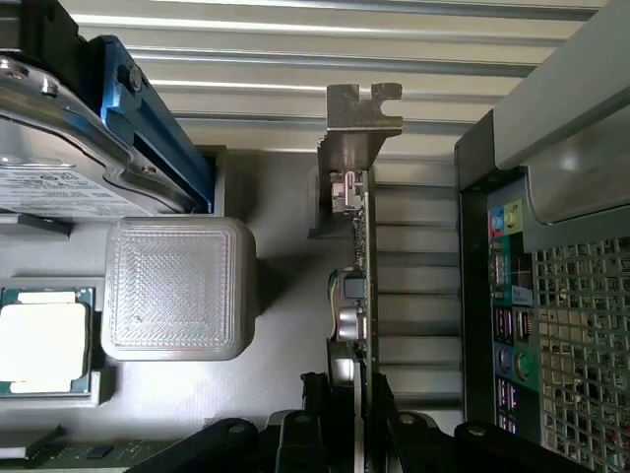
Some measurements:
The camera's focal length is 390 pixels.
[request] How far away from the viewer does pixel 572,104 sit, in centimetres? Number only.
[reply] 12.6
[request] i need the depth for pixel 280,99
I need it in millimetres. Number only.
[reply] 235
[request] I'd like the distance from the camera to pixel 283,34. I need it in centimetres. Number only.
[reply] 24.0
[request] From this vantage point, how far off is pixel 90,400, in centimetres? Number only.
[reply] 19.3
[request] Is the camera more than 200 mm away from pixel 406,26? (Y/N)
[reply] Y
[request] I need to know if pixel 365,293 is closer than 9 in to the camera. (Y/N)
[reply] Y
